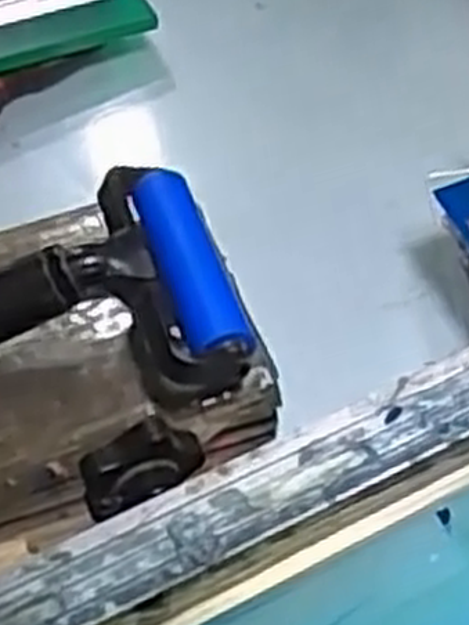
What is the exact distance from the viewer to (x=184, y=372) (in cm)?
44.6

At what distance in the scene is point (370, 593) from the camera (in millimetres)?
359

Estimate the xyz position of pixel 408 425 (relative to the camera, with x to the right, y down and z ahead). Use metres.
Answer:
(0.059, 0.037, 0.370)

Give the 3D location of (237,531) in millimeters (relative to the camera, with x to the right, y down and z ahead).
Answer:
(1, 68, 355)

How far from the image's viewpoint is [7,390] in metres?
0.475

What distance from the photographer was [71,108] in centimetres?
65.8

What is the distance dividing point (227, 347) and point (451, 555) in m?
0.128

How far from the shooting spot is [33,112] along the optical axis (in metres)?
0.660

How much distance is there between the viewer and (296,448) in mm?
371

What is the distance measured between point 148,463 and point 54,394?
3.10 inches

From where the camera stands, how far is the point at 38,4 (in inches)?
26.63

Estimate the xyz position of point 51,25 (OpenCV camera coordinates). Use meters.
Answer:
(-0.112, -0.175, 0.663)

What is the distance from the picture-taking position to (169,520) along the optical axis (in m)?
0.360

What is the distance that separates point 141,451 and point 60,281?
8.5 centimetres

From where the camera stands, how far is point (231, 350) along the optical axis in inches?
17.57
